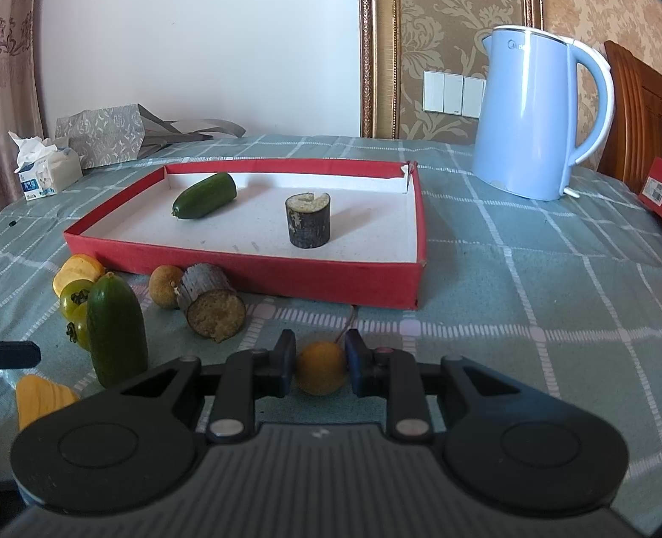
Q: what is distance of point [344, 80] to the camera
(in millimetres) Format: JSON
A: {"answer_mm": 667}
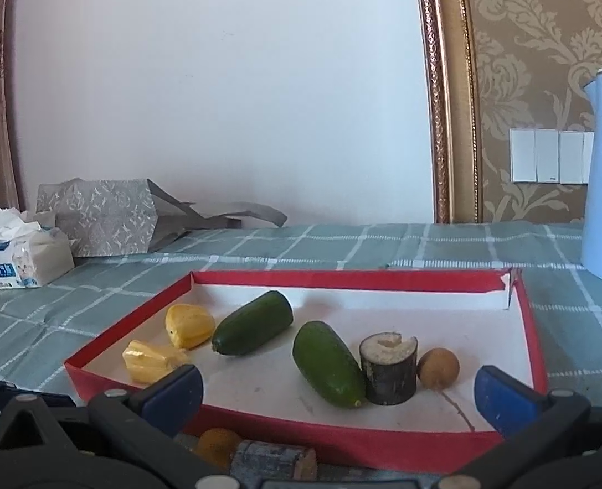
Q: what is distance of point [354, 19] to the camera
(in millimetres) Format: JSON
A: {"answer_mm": 713}
